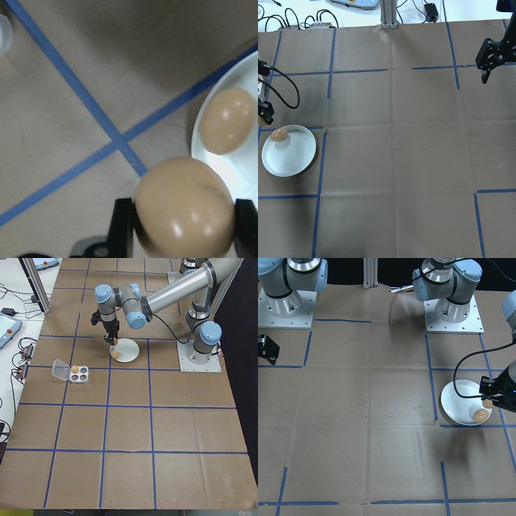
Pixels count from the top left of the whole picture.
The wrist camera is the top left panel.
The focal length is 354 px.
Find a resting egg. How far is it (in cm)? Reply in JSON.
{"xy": [227, 121], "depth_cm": 29.0}
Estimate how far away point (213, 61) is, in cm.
29.3
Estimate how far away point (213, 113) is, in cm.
29.0
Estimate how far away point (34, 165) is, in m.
0.314
